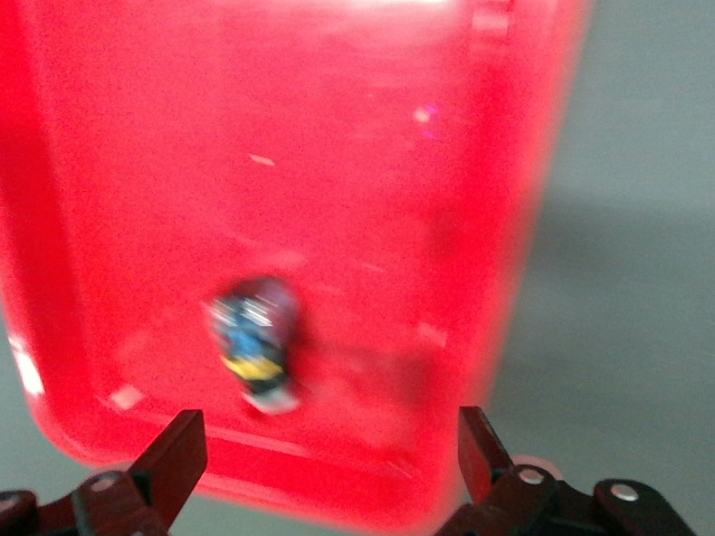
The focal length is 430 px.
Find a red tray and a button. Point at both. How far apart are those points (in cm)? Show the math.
Red tray: at (291, 134), depth ≈ 21.0 cm
Button: at (257, 341), depth ≈ 22.7 cm
Offset in the image plane ≈ 10.5 cm
Depth offset = 22.7 - 21.0 = 1.7 cm
Distance = sqrt(offset in the image plane^2 + depth offset^2) = sqrt(10.5^2 + 1.7^2) = 10.6 cm
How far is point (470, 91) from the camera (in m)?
0.187
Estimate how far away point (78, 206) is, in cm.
24.7
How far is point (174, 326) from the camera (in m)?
0.268
